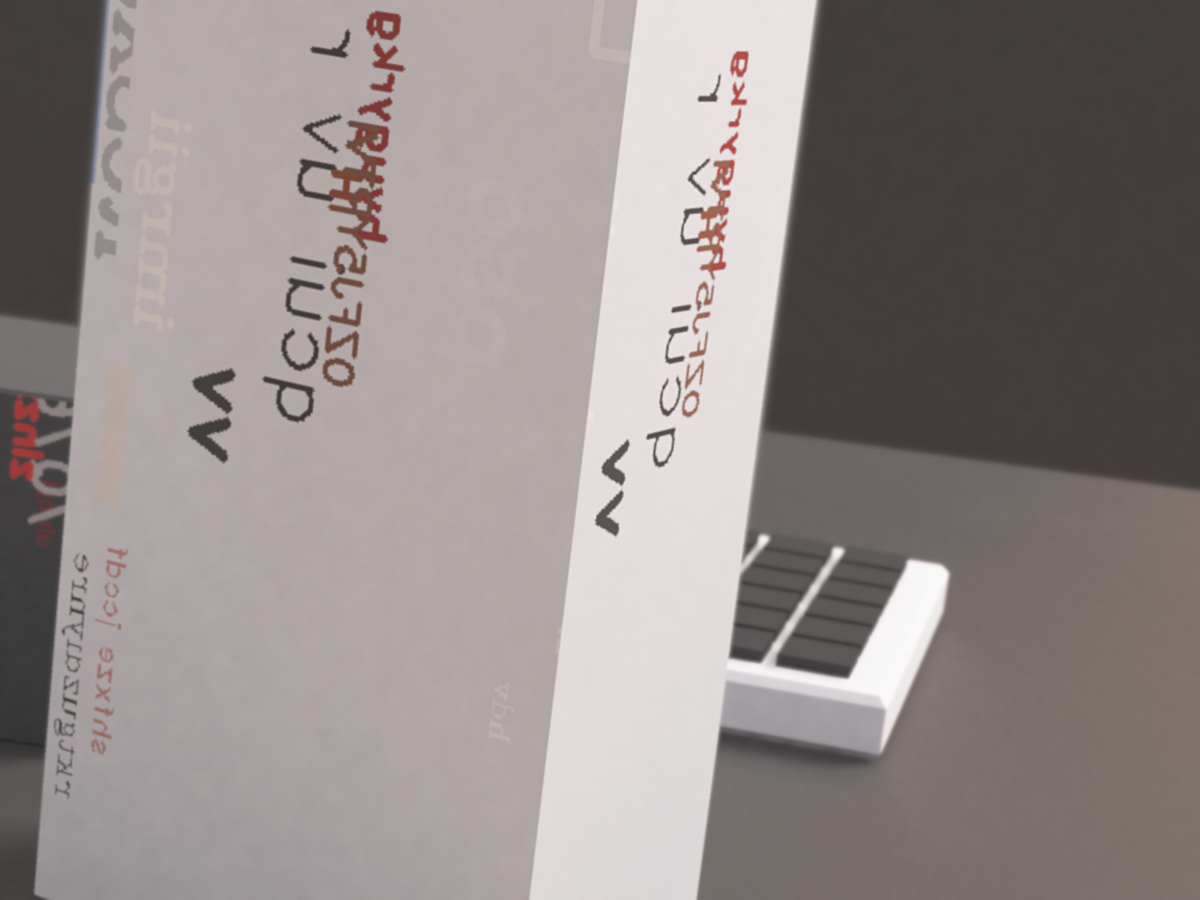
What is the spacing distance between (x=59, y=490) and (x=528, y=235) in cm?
15.6

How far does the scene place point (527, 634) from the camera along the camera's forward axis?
1.273 ft

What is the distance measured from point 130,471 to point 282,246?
0.05m

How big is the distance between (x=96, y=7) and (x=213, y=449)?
79.1 cm

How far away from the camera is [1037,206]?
113.5cm

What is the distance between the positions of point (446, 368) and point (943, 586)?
31.2 cm

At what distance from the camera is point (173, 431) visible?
41.5 cm

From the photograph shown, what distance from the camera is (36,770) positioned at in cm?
50.0

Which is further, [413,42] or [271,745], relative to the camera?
[271,745]

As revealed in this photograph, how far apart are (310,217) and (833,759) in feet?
0.70

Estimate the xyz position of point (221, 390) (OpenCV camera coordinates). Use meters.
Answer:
(-0.057, -0.009, 0.409)

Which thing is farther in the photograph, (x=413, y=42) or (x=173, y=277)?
(x=173, y=277)

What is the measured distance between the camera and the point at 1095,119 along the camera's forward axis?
1126 mm

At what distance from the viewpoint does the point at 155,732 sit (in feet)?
1.39

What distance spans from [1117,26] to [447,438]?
30.86 inches

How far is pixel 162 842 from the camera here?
1.396 feet

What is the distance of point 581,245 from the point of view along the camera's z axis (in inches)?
14.80

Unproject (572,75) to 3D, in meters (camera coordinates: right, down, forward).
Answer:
(-0.004, -0.052, 0.373)

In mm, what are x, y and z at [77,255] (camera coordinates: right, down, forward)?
(-229, -85, 1184)

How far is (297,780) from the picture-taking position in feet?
1.35

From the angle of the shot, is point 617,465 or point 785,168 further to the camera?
point 785,168
